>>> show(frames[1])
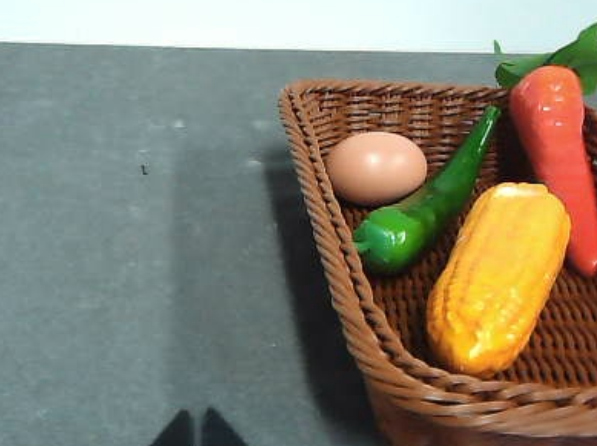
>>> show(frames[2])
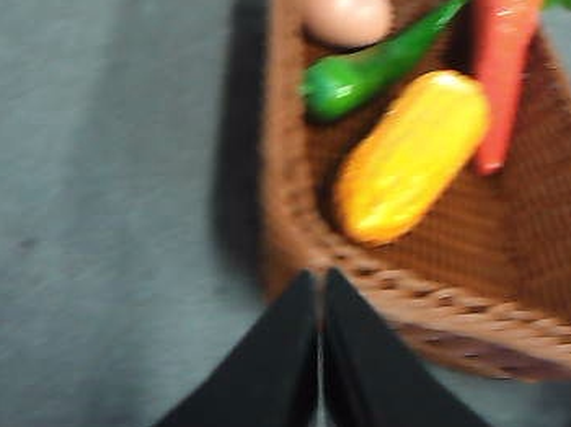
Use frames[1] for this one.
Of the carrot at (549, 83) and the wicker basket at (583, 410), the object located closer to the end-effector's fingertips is the wicker basket.
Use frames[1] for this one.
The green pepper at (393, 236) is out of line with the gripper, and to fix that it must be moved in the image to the left.
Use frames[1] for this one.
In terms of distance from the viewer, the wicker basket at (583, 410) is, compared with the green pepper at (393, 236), closer.
